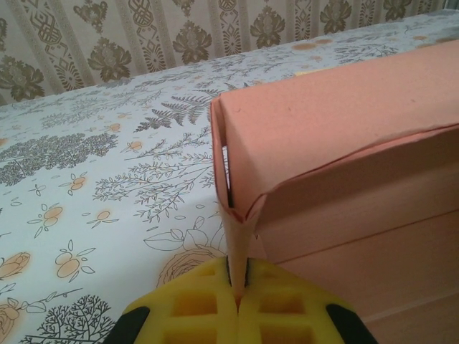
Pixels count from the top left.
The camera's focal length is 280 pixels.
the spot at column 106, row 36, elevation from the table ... 5.8 cm
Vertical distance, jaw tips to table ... 4.9 cm
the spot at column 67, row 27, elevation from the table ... 8.0 cm
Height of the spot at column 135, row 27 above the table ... 6.3 cm
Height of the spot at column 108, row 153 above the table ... 0.0 cm
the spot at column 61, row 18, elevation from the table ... 9.3 cm
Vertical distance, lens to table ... 13.3 cm
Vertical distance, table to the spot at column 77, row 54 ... 4.1 cm
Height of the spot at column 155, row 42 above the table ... 3.6 cm
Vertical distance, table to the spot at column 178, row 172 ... 0.0 cm
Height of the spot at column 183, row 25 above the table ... 5.2 cm
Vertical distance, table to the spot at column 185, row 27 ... 4.9 cm
